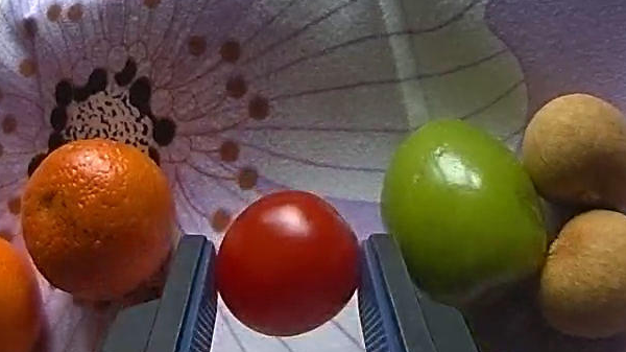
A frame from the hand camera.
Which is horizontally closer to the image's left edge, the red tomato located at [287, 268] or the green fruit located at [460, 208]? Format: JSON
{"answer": "the red tomato"}

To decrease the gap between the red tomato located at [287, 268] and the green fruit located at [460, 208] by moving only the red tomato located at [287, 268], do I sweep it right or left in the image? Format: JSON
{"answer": "right"}

